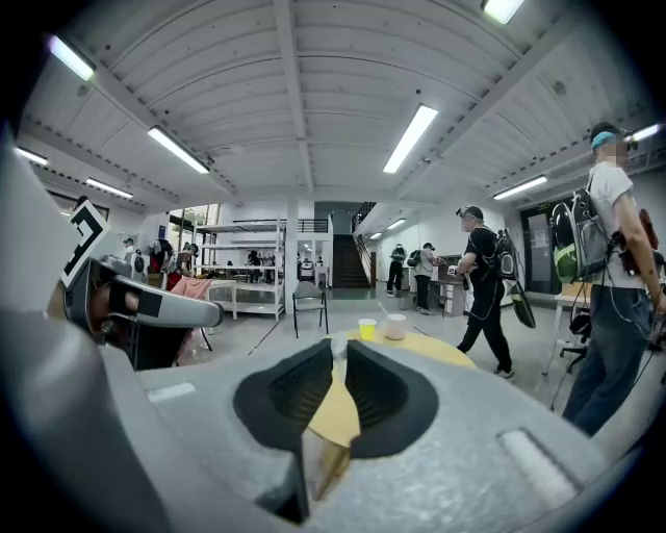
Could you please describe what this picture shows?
This is a wide fisheye view past a gripper's dark jaws into a bright, white-walled workspace, where several people, some wearing backpacks, are standing or walking near tables and shelves.
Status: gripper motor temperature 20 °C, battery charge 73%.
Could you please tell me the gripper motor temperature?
It is 20 °C.
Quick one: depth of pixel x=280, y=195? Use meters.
Looks like 3.58 metres.
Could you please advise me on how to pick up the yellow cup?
Please grip it gently around its sides and keep it upright, in case it is flimsy or holds something.
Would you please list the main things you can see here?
I can see gripper jaws, two cups on a round table, a chair, white shelving, a staircase, ceiling lights and several people, some with backpacks.
